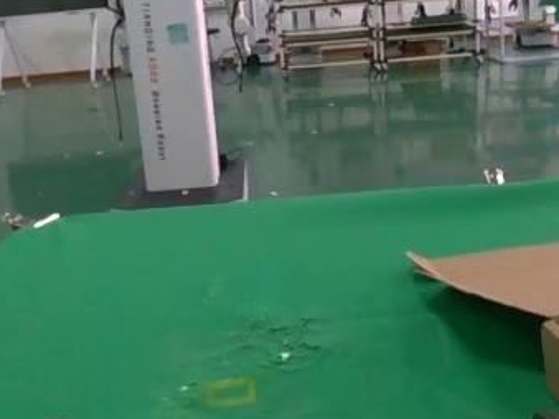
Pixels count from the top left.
[request] Compared with the point at (x=160, y=111), is the point at (x=352, y=5) farther from the camera?
[reply] Yes.
[request] In terms of distance to the camera, which is greater: the point at (x=538, y=60) or the point at (x=248, y=178)?
[reply] The point at (x=538, y=60) sits farther back.
[request] I want to know how far the point at (x=10, y=0) is from the camera.
[reply] Depth: 20.4 feet.
[request] Judge whether the point at (x=55, y=5) lies more than 47 feet away from the camera.
[reply] No.
